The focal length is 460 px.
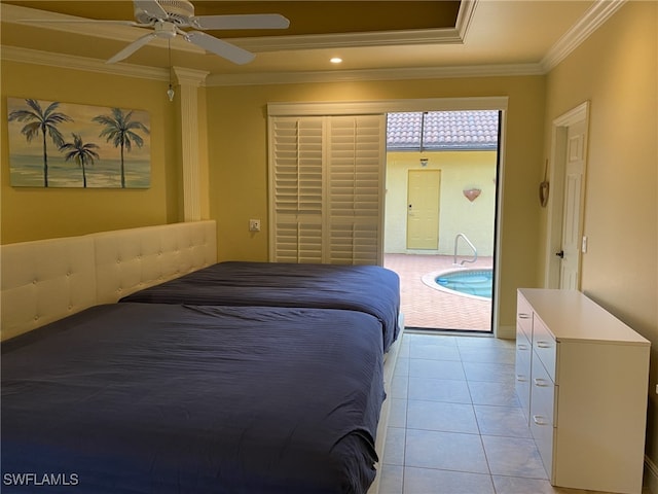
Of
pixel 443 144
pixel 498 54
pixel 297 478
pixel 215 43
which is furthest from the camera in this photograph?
pixel 443 144

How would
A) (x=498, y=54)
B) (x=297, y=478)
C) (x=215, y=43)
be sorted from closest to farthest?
1. (x=297, y=478)
2. (x=215, y=43)
3. (x=498, y=54)

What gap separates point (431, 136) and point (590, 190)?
691 cm

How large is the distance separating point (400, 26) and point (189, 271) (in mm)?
2862

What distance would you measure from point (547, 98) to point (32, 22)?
398 cm

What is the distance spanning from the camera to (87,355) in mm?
2152

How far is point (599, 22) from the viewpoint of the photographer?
2.95 metres

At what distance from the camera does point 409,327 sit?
16.3 feet

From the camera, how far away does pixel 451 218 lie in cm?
1112

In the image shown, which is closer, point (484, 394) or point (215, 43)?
point (215, 43)

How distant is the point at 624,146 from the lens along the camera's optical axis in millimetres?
2609

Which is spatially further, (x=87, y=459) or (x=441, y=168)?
(x=441, y=168)

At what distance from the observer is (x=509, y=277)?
14.8ft

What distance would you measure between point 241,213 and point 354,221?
120cm

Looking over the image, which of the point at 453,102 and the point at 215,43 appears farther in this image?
the point at 453,102

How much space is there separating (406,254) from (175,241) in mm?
7973

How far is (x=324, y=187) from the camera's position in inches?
184

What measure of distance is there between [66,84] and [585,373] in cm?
436

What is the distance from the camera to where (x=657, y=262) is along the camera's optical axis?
223 cm

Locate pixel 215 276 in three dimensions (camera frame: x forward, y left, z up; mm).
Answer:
(3977, 985, -254)

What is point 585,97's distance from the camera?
3.22 m

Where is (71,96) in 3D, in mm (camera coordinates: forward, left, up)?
(3951, 2219, 1298)

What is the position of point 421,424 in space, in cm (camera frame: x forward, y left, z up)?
(294, -59, -114)
